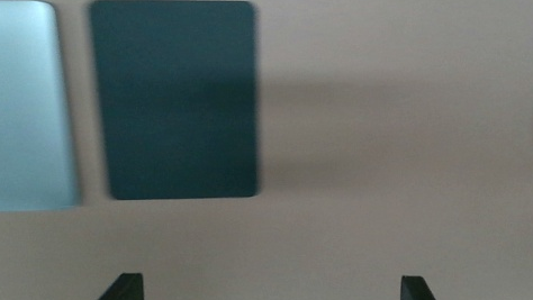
Where should a highlight box go to cover the silver laptop at pixel (x=6, y=157), right or left?
Left
If every pixel's x were replaced by width minus x, which side would the silver laptop at pixel (x=6, y=157) land on, left or right?
Right
